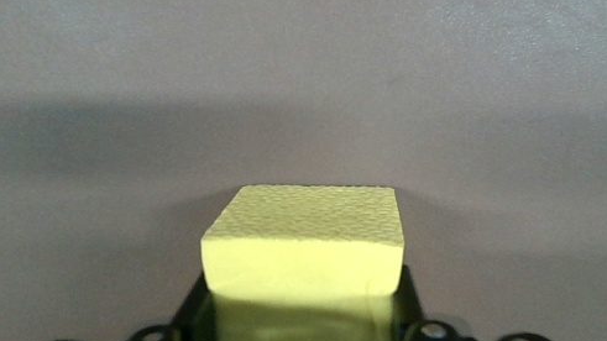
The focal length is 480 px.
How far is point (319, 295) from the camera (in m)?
0.130
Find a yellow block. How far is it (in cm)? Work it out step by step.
Position in the image: (303, 260)
Edge pixels: (214, 296), (391, 296)
Size in pixels = 391 - 214 = 177 px
Physical size ≈ 4.9 cm
Distance = focal length · physical size / size in pixels = 480 · 4.9 / 177 = 13.3 cm
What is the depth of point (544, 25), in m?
0.187
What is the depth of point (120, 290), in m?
0.198
